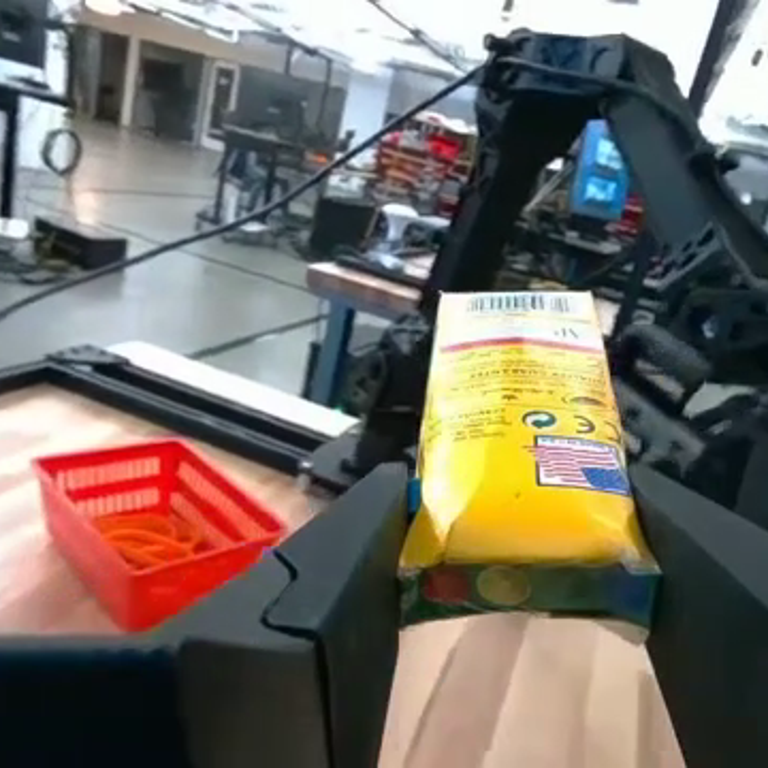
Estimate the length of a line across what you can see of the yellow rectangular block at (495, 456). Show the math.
True span: about 3.0 cm
Edge pixels: (419, 456), (624, 456)
Span in the image = 624 - 419 = 205 px
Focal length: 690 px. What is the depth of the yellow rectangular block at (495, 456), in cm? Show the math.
Distance from the camera = focal length * true span / span in the image = 690 * 3.0 / 205 = 10.1 cm
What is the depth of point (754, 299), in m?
0.312
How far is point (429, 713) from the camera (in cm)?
42.0
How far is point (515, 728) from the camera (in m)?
0.427
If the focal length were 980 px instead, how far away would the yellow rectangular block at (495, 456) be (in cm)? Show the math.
Distance from the camera = focal length * true span / span in the image = 980 * 3.0 / 205 = 14.3 cm
